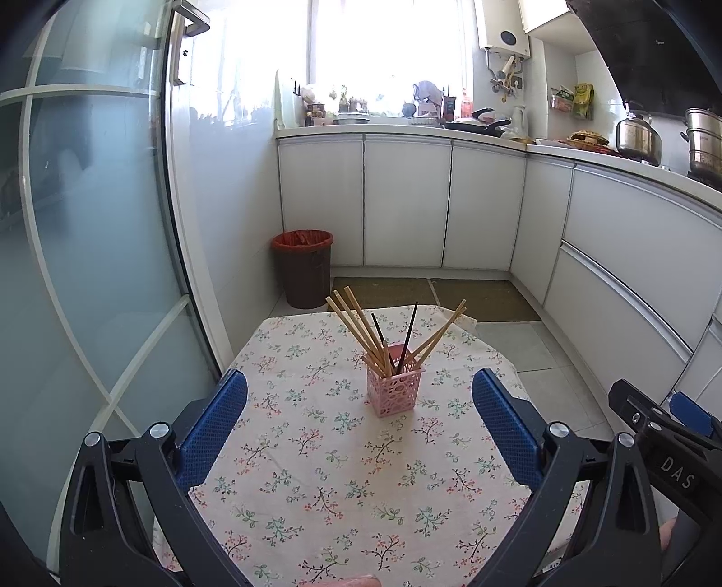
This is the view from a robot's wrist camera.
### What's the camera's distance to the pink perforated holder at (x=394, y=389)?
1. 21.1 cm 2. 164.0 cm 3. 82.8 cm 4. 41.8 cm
4. 41.8 cm

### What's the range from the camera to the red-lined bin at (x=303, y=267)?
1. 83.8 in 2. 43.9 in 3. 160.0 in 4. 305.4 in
2. 43.9 in

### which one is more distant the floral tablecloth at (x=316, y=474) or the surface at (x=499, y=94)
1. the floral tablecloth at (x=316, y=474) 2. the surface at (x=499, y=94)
2. the surface at (x=499, y=94)

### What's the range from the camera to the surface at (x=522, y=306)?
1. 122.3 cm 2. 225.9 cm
1. 122.3 cm

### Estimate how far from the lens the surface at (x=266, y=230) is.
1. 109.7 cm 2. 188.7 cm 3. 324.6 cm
1. 109.7 cm

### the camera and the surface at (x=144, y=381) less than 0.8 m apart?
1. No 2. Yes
2. Yes

